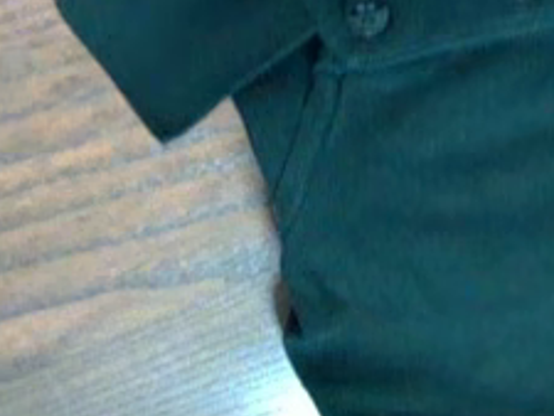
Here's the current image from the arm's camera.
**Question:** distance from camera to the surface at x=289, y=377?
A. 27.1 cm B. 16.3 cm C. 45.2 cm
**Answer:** A. 27.1 cm

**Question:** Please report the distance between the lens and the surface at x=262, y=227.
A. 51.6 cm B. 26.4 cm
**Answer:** B. 26.4 cm

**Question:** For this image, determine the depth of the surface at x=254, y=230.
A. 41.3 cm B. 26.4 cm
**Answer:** B. 26.4 cm

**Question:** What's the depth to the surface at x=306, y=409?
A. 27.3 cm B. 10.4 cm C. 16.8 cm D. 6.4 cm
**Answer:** A. 27.3 cm

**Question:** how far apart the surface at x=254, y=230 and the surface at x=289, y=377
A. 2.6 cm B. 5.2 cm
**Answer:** B. 5.2 cm

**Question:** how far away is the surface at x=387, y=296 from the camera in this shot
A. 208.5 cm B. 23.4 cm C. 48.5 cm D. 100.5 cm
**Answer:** B. 23.4 cm

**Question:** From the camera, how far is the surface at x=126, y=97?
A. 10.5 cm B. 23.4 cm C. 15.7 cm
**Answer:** B. 23.4 cm

